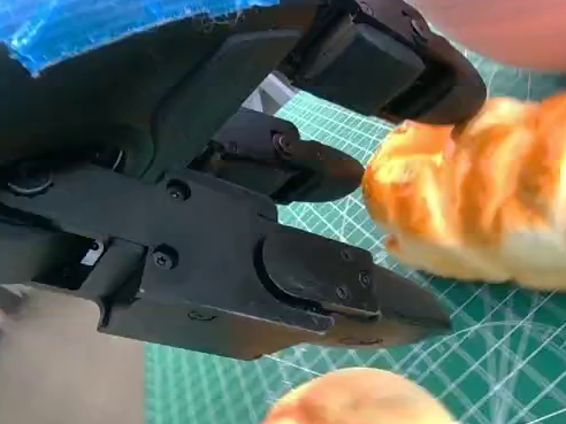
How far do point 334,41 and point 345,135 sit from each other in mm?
204

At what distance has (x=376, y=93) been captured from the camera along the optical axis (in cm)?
10.9

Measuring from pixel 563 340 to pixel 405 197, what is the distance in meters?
0.061

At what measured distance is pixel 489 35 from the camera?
15.9 centimetres

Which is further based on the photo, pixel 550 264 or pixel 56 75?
pixel 550 264

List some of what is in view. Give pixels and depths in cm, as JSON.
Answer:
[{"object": "braided roll", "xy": [514, 203], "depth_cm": 12.3}]

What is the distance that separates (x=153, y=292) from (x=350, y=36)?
0.213 feet

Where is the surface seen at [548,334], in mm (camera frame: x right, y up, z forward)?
(76, -35, 130)

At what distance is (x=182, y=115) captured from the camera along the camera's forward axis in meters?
0.070

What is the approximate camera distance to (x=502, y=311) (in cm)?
14.4

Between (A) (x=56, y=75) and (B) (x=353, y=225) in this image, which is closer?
(A) (x=56, y=75)

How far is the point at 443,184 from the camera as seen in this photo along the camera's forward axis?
14.4cm

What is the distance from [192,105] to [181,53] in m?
0.010

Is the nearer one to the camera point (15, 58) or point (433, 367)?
point (15, 58)

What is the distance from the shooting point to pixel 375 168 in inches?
6.64

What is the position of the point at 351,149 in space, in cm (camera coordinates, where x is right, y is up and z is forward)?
(4.3, 3.9, 28.0)

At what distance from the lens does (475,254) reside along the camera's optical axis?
0.457 feet

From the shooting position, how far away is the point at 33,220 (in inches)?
2.43
